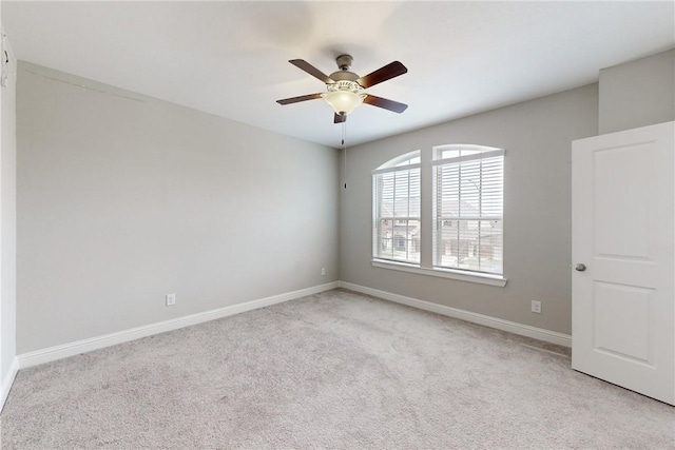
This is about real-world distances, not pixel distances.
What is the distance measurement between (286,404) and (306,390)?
8.0 inches

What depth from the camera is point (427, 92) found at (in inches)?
116

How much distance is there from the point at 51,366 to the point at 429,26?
4001 mm

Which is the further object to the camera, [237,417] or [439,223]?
[439,223]

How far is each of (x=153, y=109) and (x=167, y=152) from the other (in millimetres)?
461

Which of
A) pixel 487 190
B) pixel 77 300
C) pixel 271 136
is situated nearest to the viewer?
pixel 77 300

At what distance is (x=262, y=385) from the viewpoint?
7.28 ft

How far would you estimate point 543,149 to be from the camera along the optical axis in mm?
3055

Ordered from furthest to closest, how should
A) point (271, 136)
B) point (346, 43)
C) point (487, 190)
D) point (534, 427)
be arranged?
1. point (271, 136)
2. point (487, 190)
3. point (346, 43)
4. point (534, 427)

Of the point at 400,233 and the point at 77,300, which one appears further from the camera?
the point at 400,233

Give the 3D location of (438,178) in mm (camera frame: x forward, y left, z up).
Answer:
(3977, -1373, 633)

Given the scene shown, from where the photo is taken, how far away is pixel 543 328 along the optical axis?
10.00 feet

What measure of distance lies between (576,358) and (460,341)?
93 centimetres

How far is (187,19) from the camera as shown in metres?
1.92

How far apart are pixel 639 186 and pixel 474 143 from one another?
1.68 meters

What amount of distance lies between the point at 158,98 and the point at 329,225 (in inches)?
119

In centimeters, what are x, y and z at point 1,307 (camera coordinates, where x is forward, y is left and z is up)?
(202, 233, -57)

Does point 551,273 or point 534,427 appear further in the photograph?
point 551,273

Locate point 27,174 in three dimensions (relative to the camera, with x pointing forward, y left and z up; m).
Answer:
(2.48, 2.63, 0.43)

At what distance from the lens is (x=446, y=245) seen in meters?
3.93

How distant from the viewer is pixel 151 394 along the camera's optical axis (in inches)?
82.1

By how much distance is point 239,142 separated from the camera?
3.91 m

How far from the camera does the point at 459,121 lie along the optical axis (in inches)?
146
